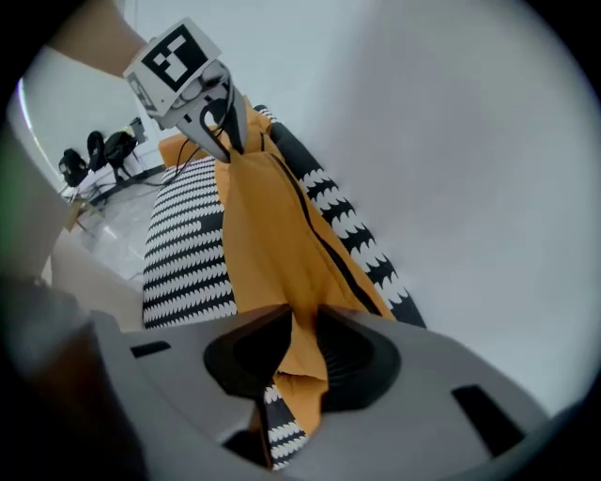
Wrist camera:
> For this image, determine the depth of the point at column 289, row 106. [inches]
15.0 inches
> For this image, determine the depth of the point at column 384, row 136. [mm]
165 millimeters
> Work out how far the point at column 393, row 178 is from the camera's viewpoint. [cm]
17.6 centimeters
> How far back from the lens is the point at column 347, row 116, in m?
0.207 meters
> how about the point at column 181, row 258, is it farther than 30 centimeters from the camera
Yes
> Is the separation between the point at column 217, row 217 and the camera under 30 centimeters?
No
